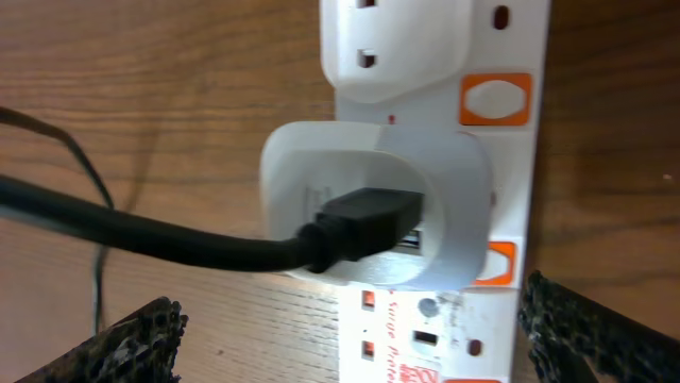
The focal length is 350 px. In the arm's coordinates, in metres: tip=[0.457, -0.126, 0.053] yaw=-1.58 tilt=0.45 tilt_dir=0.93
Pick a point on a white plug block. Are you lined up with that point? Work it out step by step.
White plug block: at (395, 48)
Spot straight below the gripper: (389, 246)
Gap right in the picture ≈ 0.007 m
Gap up in the picture ≈ 0.076 m
Picture right, in the arm's axes = (cos(yaw), sin(yaw)) = (cos(-1.58), sin(-1.58)) = (-0.009, -1.000)
Picture up, in the arm's axes = (-sin(yaw), cos(yaw)) = (1.000, -0.009)
Move = gap right · picture right + gap up · picture up = 0.007 · (-0.009, -1.000) + 0.076 · (1.000, -0.009) = (0.076, -0.008) m
New position = tip + move = (0.457, -0.126) + (0.076, -0.008) = (0.533, -0.134) m
Distance to move = √(0.076² + (-0.008)²) = 0.076 m
Lined up (within 0.02 m)? 0.076 ≥ 0.02, so no
